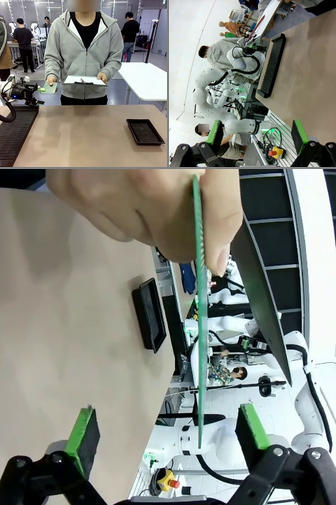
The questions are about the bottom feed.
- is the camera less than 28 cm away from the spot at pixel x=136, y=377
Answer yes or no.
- no
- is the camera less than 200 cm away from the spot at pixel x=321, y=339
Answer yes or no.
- no
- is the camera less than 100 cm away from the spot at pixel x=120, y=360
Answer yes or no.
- yes
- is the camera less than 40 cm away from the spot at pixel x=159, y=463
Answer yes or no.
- no
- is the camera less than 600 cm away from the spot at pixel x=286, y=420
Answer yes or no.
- yes
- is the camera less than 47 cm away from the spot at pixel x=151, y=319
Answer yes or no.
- no
